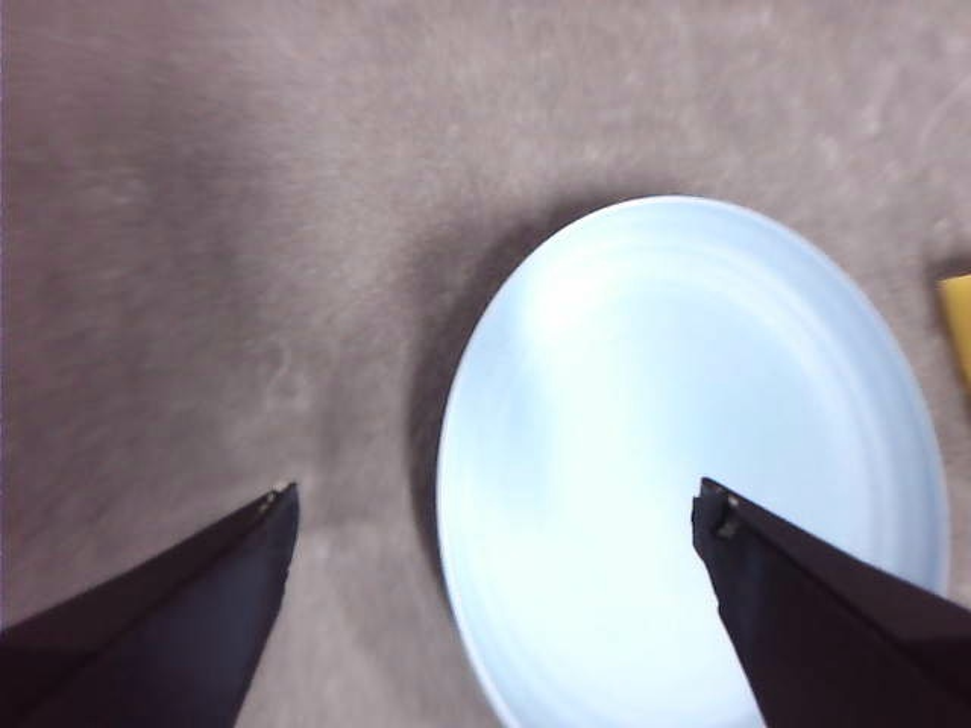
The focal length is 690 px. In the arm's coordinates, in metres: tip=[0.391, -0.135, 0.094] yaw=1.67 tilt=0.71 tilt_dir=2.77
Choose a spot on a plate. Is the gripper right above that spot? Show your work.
Plate: at (683, 469)
Spot straight below the gripper: (394, 522)
Gap right in the image ≈ 0.105 m
Gap up in the image ≈ 0.020 m
Image right, in the arm's axes = (cos(yaw), sin(yaw)) = (cos(1.67), sin(1.67)) = (-0.099, 0.995)
Image up, in the arm's axes = (-sin(yaw), cos(yaw)) = (-0.995, -0.099)
Move = gap right × image right + gap up × image up = 0.105 × (-0.099, 0.995) + 0.020 × (-0.995, -0.099) = (-0.030, 0.102) m
Target = tip + move = (0.391, -0.135) + (-0.030, 0.102) = (0.361, -0.033) m
Length of the move = √((-0.030)² + 0.102²) = 0.106 m
Lined up (within 0.02 m)? 0.106 ≥ 0.02, so no
